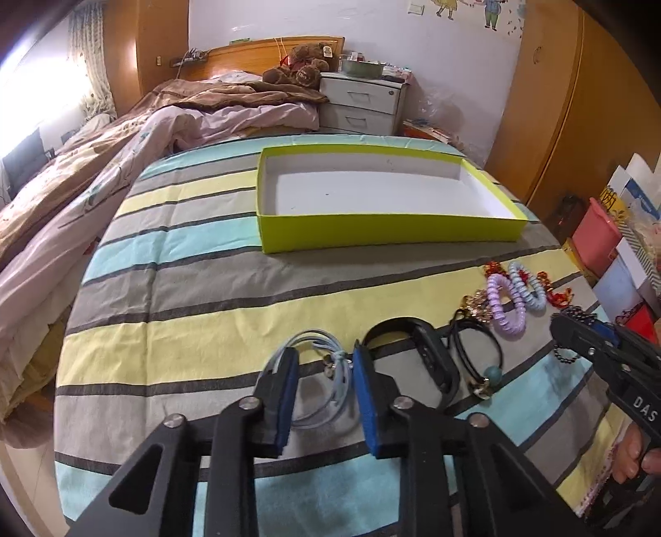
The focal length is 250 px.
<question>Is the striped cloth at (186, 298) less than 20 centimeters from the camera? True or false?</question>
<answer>True</answer>
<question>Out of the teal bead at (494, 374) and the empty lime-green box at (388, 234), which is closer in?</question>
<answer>The teal bead</answer>
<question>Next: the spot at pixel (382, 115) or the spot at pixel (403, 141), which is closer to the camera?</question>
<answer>The spot at pixel (403, 141)</answer>
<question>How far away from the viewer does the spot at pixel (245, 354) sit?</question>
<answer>13.8 centimeters</answer>
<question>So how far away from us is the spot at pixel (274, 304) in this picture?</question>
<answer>16.1 centimeters</answer>
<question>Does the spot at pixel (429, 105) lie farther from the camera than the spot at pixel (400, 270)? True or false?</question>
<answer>True</answer>
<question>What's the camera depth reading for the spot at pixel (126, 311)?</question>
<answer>14.2 centimeters</answer>
